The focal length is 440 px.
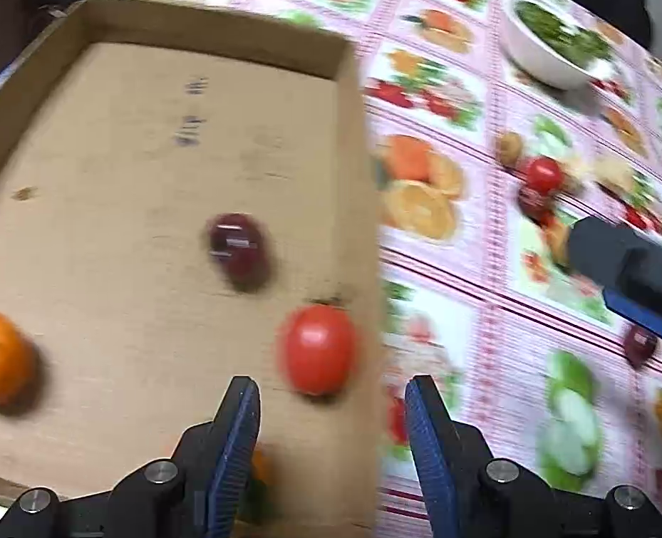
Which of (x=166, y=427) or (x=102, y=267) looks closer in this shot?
(x=166, y=427)

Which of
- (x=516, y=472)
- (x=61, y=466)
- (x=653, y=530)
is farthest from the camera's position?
(x=61, y=466)

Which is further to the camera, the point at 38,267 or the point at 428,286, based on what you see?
the point at 428,286

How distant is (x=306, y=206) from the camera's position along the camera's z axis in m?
0.230

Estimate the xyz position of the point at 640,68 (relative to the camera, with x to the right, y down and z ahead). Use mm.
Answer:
(462, -302, 486)

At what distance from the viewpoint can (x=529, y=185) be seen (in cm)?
27.7

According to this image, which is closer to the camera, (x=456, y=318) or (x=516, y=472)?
(x=516, y=472)

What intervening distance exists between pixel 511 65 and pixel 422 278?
0.315 metres

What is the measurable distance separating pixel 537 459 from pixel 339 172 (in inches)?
7.41

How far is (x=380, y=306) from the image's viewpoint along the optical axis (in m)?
0.169

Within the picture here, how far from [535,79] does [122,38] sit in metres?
0.394

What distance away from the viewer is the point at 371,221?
0.195 metres

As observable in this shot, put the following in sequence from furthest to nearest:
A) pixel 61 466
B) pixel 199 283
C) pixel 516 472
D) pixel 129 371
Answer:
pixel 199 283, pixel 129 371, pixel 61 466, pixel 516 472

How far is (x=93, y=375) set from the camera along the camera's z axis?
0.154 m

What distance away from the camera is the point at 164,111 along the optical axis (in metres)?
0.238

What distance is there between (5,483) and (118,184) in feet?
0.499

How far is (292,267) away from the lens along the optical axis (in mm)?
207

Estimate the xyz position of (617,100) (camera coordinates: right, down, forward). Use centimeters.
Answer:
(37.1, -22.0, 45.2)

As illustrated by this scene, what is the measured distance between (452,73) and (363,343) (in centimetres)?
29.2

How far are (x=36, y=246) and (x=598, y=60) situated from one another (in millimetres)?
537

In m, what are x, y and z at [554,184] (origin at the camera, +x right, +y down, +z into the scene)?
(0.157, -0.060, 0.276)

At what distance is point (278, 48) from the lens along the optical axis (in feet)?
0.918

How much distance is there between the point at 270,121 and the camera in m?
0.257
